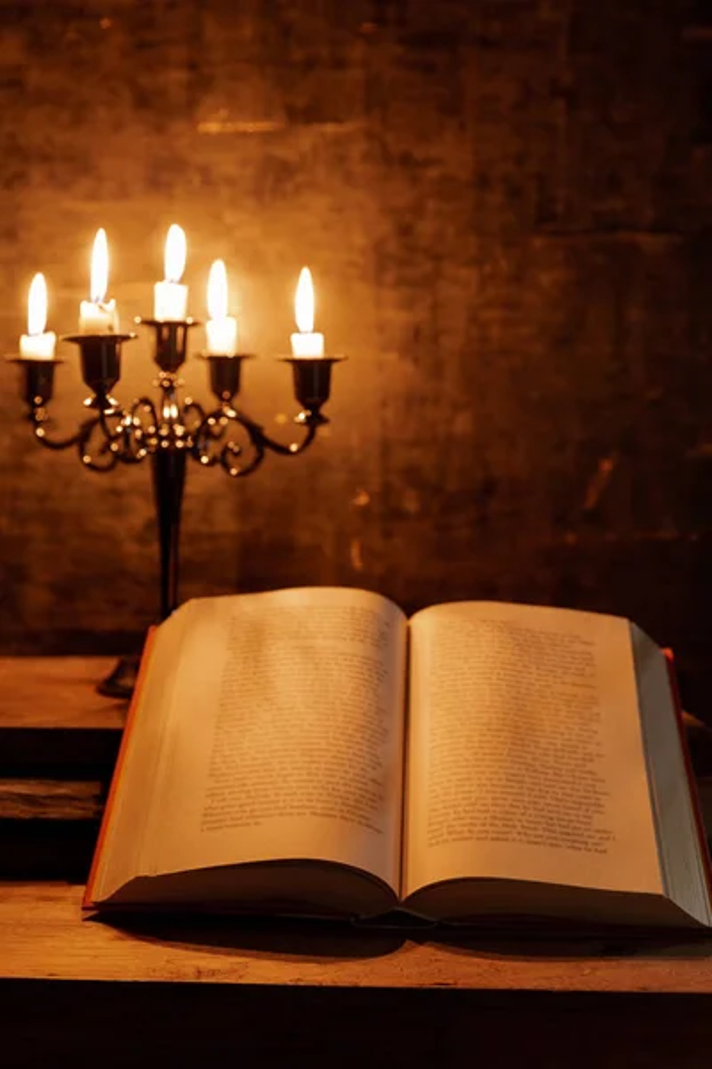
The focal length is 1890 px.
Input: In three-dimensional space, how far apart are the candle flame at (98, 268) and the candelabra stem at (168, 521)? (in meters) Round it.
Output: Roughly 0.2 meters
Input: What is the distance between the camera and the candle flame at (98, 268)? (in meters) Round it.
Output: Roughly 1.5 meters
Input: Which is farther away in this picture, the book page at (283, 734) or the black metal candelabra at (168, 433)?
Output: The black metal candelabra
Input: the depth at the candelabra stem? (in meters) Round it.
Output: Roughly 1.5 meters
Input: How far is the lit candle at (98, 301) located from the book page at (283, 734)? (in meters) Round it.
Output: Roughly 0.4 meters
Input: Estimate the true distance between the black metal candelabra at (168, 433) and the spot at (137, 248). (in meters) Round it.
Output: Roughly 0.2 meters
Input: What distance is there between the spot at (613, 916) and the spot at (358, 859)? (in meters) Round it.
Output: Roughly 0.2 meters
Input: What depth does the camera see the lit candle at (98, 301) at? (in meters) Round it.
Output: Roughly 1.4 meters
